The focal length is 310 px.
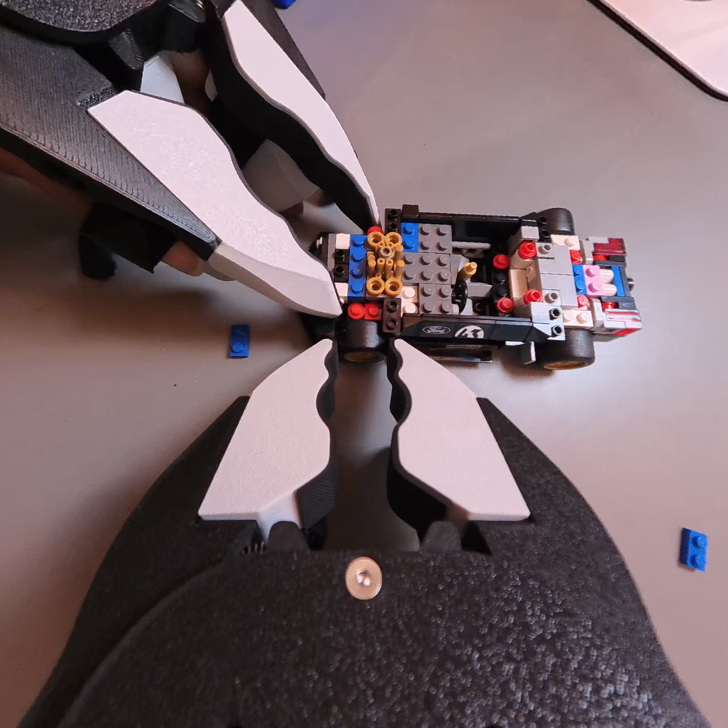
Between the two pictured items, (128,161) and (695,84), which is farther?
(695,84)

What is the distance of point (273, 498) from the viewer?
0.065 meters

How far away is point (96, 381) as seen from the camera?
5.72 inches

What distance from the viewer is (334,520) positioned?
0.138m

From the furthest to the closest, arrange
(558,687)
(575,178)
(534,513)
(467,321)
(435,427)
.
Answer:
1. (575,178)
2. (467,321)
3. (435,427)
4. (534,513)
5. (558,687)

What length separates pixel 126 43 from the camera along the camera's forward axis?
0.271ft

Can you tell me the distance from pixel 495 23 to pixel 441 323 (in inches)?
9.46

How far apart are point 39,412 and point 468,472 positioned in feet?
0.615

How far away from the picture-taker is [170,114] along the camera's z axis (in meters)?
0.088

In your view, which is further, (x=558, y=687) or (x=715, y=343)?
(x=715, y=343)

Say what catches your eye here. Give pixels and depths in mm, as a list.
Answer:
- wheel [362,339]: 134 mm

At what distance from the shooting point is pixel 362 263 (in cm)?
14.0

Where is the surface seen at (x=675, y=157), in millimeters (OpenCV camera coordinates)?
(199, -132, 195)

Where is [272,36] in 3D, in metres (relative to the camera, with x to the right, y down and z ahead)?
(-0.034, -0.121, 0.112)

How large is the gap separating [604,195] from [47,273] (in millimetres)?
314

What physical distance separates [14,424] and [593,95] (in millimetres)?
379

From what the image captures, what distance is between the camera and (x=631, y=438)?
0.153 meters

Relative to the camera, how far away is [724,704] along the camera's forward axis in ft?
0.425
